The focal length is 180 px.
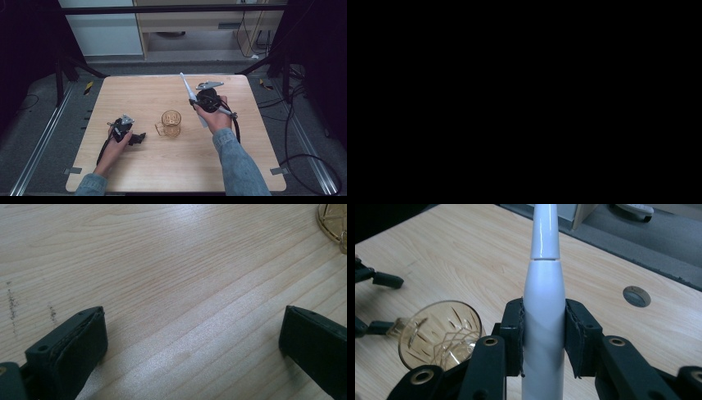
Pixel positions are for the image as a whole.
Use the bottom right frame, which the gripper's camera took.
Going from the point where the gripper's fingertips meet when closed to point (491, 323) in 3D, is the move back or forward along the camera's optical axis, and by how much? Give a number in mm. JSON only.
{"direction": "forward", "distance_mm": 175}

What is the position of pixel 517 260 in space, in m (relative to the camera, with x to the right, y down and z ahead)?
(-0.023, -0.088, 0.374)

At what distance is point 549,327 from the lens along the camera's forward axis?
8.9 cm

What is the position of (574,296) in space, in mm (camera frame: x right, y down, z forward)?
(83, -9, 324)

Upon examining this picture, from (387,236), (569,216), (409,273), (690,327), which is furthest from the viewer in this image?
(569,216)

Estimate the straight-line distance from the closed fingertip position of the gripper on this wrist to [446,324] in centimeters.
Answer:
14.4

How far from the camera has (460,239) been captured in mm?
408

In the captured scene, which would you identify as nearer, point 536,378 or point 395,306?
point 536,378

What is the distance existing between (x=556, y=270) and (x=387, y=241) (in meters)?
0.47

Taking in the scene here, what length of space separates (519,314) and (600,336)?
3.7 cm

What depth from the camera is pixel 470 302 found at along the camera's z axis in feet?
1.02

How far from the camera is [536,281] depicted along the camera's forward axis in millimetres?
87

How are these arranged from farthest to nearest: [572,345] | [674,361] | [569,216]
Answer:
1. [569,216]
2. [674,361]
3. [572,345]

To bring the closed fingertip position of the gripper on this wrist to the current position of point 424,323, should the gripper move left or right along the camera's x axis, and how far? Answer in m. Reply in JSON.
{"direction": "left", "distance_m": 0.122}

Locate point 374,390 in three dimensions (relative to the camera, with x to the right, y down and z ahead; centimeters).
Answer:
(-19.9, 11.5, 22.9)

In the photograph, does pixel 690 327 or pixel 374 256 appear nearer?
pixel 690 327

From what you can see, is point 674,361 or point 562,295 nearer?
point 562,295

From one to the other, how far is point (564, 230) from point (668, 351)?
1348mm

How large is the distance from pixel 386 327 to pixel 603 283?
365 millimetres

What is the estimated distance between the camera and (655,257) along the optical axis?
4.181 ft

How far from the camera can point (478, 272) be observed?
0.35m

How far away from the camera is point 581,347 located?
7.4 centimetres

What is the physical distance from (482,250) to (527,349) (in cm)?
33.8

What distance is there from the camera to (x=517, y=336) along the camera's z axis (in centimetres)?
7.4

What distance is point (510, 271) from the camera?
0.35 m

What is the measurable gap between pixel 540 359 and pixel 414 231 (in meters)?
0.48

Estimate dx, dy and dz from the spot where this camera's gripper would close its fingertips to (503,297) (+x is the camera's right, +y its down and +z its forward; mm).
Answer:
(-53, -14, 206)
